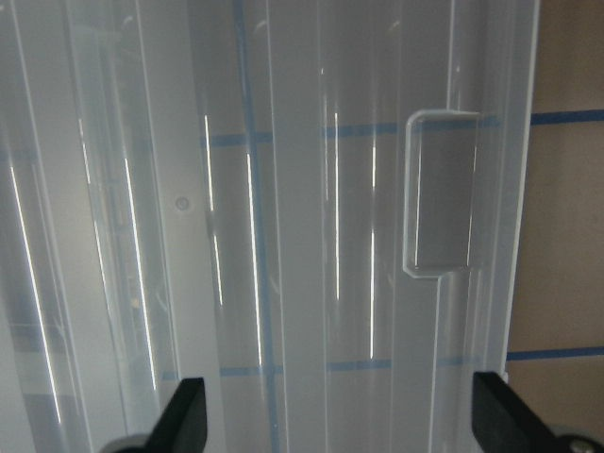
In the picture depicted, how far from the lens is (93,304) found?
0.439 meters

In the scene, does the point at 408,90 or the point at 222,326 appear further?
the point at 222,326

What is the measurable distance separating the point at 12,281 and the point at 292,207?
11.27 inches

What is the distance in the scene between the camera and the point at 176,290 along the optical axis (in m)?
0.437

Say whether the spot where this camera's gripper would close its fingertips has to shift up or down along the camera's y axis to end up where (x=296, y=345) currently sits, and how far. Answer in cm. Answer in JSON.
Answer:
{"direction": "down", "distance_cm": 6.6}

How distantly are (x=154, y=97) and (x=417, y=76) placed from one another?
23.4 cm

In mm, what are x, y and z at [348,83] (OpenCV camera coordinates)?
(40, -126, 388)

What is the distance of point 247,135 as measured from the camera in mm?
399

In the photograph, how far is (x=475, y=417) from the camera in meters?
0.144

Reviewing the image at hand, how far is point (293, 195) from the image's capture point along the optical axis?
41.3 centimetres

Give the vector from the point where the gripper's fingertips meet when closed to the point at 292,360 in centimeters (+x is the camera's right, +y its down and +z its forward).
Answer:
(-2.4, 8.1, 29.7)

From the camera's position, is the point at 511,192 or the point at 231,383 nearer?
the point at 511,192

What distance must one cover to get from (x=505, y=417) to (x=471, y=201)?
321 millimetres

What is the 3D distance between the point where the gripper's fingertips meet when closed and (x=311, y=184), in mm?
269

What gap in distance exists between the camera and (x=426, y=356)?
0.456 m

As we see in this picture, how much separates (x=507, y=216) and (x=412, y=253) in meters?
0.211

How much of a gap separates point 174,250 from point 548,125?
0.368 metres

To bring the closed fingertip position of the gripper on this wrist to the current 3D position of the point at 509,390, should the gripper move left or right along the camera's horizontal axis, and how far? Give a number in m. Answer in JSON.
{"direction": "right", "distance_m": 0.050}

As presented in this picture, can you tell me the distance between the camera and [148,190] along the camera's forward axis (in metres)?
0.411

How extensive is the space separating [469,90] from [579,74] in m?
0.098

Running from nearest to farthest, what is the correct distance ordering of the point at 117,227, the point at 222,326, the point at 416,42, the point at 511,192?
the point at 511,192
the point at 416,42
the point at 117,227
the point at 222,326

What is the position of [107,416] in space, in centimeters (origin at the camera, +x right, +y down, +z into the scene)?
(-21.2, 20.5, 47.2)

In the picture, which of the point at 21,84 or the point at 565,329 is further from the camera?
the point at 565,329

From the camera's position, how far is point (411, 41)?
0.379 m

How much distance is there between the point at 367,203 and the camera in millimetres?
415

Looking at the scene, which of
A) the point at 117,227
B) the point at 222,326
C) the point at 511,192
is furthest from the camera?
the point at 222,326

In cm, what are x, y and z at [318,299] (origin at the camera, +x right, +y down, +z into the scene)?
(1.5, 7.3, 44.0)
